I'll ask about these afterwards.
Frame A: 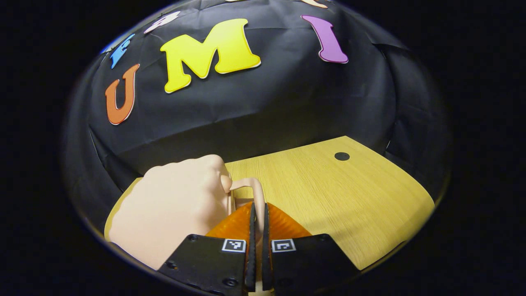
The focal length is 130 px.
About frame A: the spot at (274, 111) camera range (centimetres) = 39
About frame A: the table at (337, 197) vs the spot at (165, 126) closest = table at (337, 197)
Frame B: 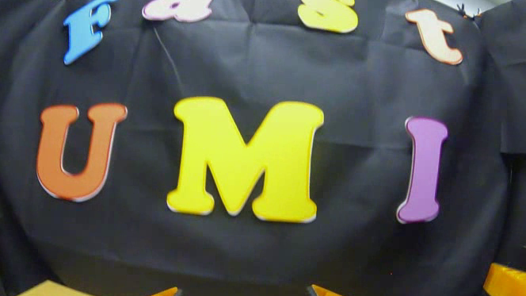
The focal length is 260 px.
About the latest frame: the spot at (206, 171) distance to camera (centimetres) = 53
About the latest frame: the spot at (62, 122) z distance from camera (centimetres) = 53
